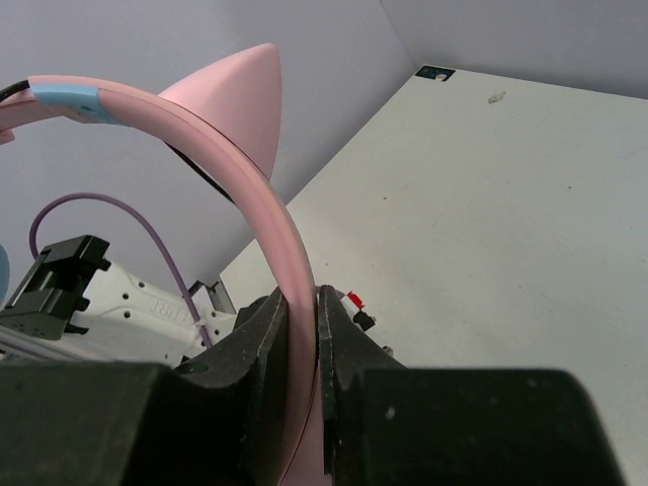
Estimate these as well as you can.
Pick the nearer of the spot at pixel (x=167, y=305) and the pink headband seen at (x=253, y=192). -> Going with the pink headband seen at (x=253, y=192).
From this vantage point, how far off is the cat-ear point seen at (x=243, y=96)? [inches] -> Its depth is about 5.4 inches.
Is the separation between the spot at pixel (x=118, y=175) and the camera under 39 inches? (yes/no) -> Yes.
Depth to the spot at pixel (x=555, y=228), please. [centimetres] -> Roughly 52.7 centimetres.
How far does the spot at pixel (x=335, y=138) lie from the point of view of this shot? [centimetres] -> The spot at pixel (x=335, y=138) sits about 95.6 centimetres away.
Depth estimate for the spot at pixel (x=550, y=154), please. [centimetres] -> Looks like 59.5 centimetres.
